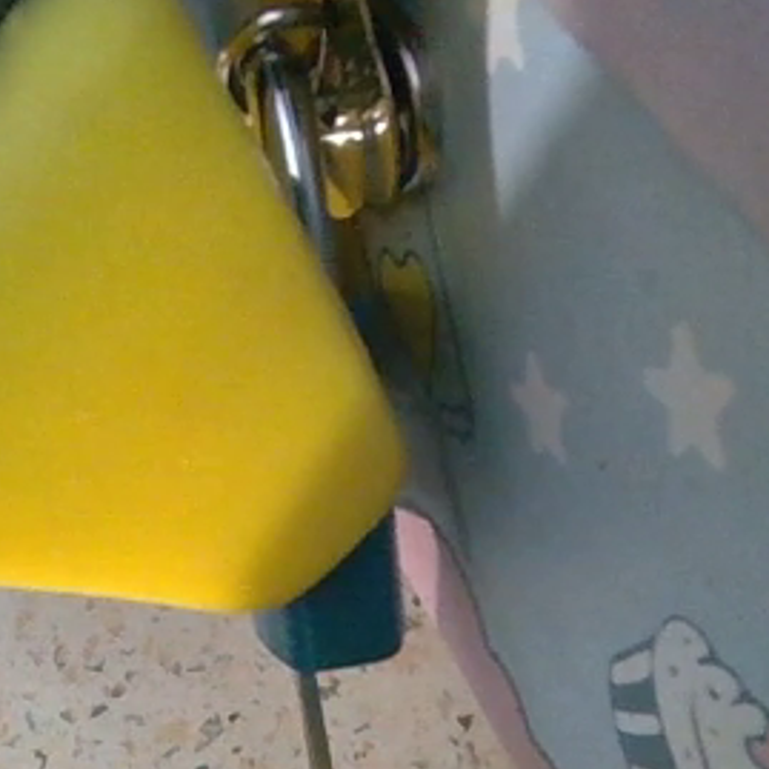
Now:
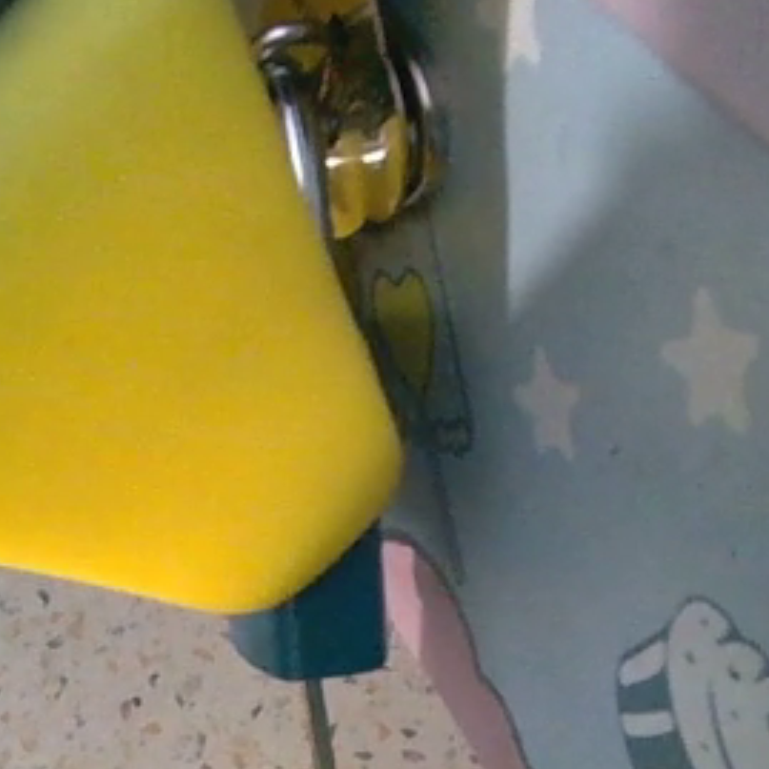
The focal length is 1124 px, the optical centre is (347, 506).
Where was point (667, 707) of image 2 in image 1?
moved
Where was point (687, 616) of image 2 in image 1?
moved
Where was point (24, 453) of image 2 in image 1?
moved
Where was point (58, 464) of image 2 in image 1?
moved
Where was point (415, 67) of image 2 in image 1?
moved
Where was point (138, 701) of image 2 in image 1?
hidden
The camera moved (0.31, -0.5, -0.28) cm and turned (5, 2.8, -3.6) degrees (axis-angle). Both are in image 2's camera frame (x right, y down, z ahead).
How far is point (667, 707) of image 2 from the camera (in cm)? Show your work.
Same point in image 1: it moved, so can't triangulate
Depth ≈ 6.8 cm
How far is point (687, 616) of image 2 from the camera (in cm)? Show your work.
Same point in image 1: it moved, so can't triangulate
Depth ≈ 6.4 cm
